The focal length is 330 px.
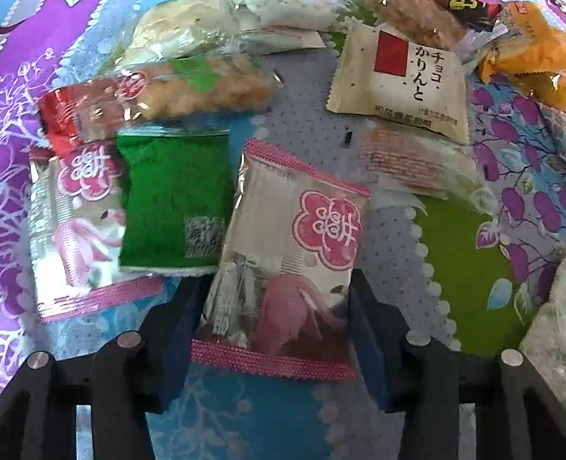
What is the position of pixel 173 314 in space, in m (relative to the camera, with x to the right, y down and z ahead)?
(-0.032, 0.026, 0.091)

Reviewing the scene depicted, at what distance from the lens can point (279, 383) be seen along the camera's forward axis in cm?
10.9

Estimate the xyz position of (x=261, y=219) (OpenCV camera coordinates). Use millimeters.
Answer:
(-7, -4, 112)

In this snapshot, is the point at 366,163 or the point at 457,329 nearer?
the point at 457,329

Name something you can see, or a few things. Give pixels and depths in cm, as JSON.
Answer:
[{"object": "pink flower logo", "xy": [327, 230], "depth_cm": 11.8}, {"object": "flat green foil packet", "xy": [173, 201], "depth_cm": 11.2}]

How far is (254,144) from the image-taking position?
0.121m

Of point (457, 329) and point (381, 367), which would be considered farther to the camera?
point (457, 329)

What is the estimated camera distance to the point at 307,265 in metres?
0.112

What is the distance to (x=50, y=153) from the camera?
0.378ft

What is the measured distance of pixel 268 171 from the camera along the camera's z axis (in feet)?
0.390

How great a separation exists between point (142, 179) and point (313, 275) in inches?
2.77

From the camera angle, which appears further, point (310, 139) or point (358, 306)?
point (310, 139)

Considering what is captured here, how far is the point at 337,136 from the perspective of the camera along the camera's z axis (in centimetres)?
15.5

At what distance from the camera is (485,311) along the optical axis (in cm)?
12.1

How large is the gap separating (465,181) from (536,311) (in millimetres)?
77

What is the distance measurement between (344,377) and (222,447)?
0.167ft

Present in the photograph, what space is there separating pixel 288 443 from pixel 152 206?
98mm

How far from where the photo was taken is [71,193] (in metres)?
0.111
